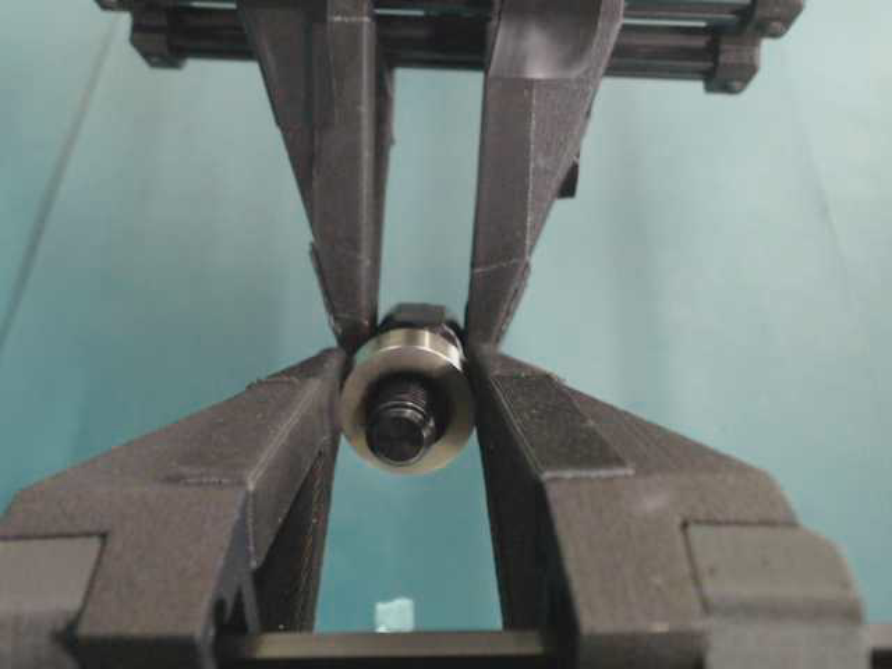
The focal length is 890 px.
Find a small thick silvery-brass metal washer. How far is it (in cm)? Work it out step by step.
Pixel: (420, 356)
Edge pixels: (342, 400), (471, 400)
Size in pixels = 471 - 342 = 129 px
Physical size ≈ 2.2 cm
Distance from the camera = focal length * physical size / size in pixels = 890 * 2.2 / 129 = 15.2 cm
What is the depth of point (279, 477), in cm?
10.3
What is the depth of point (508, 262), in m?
0.160
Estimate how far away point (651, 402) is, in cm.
31.3
